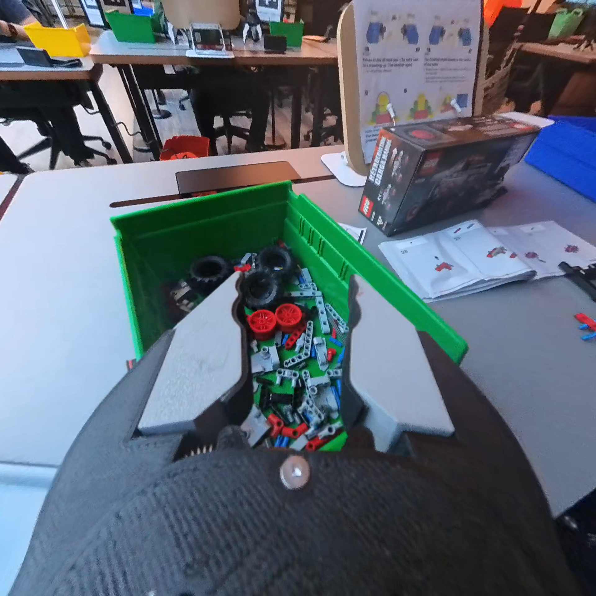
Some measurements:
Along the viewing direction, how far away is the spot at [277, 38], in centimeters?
139.2 cm
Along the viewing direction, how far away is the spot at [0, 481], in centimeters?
19.9 cm
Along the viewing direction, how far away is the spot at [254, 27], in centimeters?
148.1 cm
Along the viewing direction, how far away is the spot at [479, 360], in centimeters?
29.4 cm
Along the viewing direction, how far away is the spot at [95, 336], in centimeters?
28.5 cm
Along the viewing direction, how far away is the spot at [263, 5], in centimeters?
183.9 cm
